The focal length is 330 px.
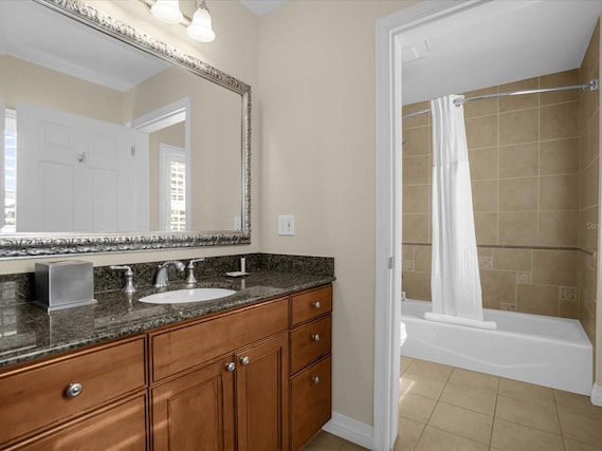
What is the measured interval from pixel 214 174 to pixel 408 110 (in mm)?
2616

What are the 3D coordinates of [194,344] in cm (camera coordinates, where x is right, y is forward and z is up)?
(-34, 103, -38)

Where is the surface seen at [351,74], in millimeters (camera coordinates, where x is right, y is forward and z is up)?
(259, 1697, 781)

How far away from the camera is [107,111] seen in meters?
1.32

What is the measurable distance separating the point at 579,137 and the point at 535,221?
29.4 inches

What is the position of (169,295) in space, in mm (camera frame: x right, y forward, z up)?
(-557, 1360, -296)

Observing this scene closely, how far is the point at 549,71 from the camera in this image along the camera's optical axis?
9.31ft

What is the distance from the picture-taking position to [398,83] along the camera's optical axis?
1.64 meters

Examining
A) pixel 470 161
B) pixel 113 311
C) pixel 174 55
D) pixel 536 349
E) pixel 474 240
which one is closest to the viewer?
pixel 113 311

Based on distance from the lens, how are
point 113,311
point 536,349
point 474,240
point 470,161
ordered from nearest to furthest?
point 113,311 < point 536,349 < point 474,240 < point 470,161

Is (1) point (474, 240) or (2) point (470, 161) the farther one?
(2) point (470, 161)

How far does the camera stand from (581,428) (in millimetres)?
1827

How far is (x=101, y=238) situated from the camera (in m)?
1.27

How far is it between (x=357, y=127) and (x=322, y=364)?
123 cm

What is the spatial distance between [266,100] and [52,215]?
1.33 m

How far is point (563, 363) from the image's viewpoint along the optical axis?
7.33ft

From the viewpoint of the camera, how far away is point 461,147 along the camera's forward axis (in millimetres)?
2819

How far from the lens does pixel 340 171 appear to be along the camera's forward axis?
1.74m

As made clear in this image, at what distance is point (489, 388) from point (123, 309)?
2.37 m

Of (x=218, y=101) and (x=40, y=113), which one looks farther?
(x=218, y=101)

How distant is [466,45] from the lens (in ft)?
7.72

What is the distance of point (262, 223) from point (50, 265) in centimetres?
119

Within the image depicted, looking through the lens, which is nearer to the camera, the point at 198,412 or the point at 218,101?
the point at 198,412
